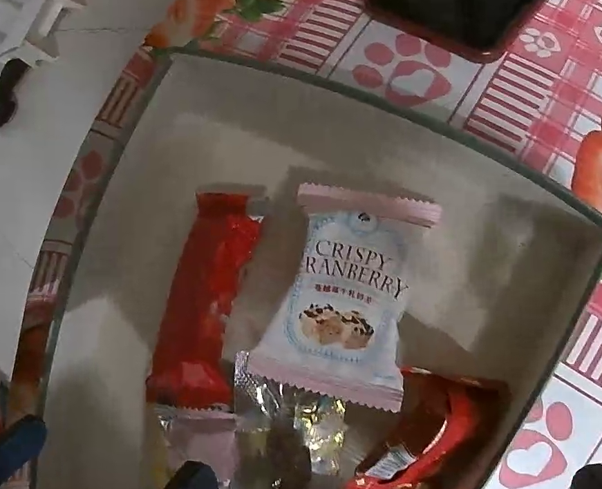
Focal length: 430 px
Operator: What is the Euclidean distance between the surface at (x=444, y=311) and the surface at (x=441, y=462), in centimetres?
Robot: 10.1 centimetres
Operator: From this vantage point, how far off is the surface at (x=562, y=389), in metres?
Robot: 0.244 metres
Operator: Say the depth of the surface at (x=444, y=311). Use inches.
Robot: 10.8 inches
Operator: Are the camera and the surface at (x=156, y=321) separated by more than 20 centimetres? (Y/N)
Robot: Y
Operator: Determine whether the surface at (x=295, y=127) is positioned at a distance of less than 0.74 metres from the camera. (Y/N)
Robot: Y
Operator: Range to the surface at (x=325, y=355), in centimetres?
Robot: 24.5 centimetres
